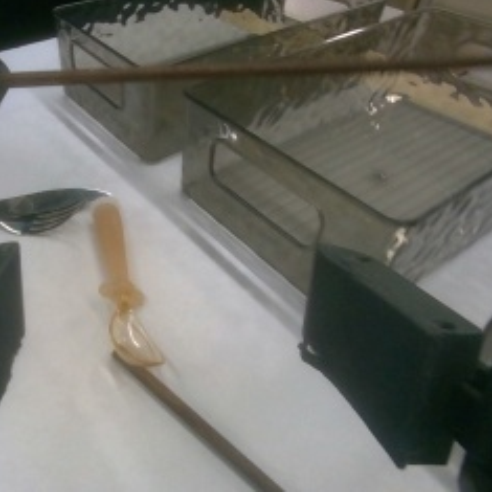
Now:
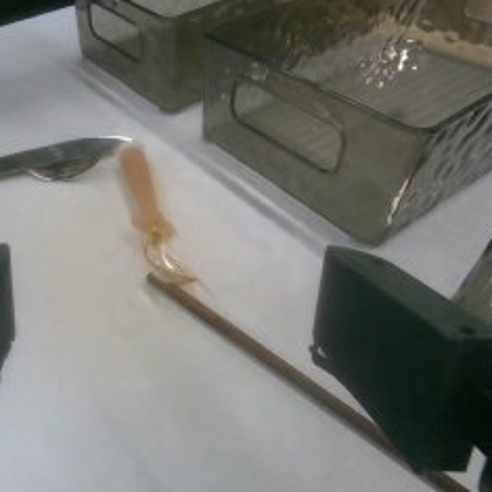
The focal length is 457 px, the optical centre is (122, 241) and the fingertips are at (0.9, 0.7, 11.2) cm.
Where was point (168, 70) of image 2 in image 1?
[148, 118]
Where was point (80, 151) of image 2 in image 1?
[53, 204]
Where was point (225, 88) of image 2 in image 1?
[203, 146]
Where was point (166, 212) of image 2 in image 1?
[137, 278]
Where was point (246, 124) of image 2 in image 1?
[224, 187]
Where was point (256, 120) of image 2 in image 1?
[235, 178]
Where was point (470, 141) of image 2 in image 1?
[451, 225]
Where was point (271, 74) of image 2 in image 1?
[247, 141]
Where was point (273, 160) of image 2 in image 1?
[250, 224]
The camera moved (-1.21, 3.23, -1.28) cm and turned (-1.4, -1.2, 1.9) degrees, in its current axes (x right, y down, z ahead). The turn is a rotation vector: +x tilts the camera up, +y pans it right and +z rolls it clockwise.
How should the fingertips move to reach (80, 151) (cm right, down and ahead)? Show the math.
In image 1: (53, 204)
Lens distortion: small
With the camera's turn undone = (53, 204) rotated by (1.4, 1.2, -1.9) degrees = (61, 195)
Parallax in y = 195 - 151 = 44 px
Pixels from centre = 195 - 241 = -46 px
Depth = (focal length * move down - pixels from centre * move ahead) / parallax = (457 * 3.23 - (-46) * (-1.28)) / 44 = (1476.11 - 58.88) / 44 = 1417.23 / 44 = 32.2 cm
Right of the camera = (x - centre x) * depth / focal length = (80 - 122) * 32.2 / 457 = -3.0 cm
Down from the camera = (y - centre y) * depth / focal length = (151 - 241) * 32.2 / 457 = -6.3 cm
Offset = (right, down, depth) - fingertips = (-3.0, -6.3, 32.2) - (0.9, 0.7, 11.2) = (-3.9, -7.0, 21.0) cm
Between the fingers? no
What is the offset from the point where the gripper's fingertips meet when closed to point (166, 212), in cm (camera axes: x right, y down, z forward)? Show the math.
In image 1: (137, 278)
Lens distortion: small
With the camera's turn undone = (137, 278) rotated by (1.4, 1.2, -1.9) degrees = (148, 266)
Parallax in y = 266 - 212 = 54 px
Pixels from centre = 266 - 241 = 25 px
Depth = (focal length * move down - pixels from centre * move ahead) / parallax = (457 * 3.23 - 25 * (-1.28)) / 54 = (1476.11 - (-32)) / 54 = 1508.11 / 54 = 27.9 cm
Right of the camera = (x - centre x) * depth / focal length = (166 - 122) * 27.9 / 457 = 2.7 cm
Down from the camera = (y - centre y) * depth / focal length = (212 - 241) * 27.9 / 457 = -1.8 cm
Offset = (right, down, depth) - fingertips = (2.7, -1.8, 27.9) - (0.9, 0.7, 11.2) = (1.8, -2.5, 16.7) cm
Between the fingers? no
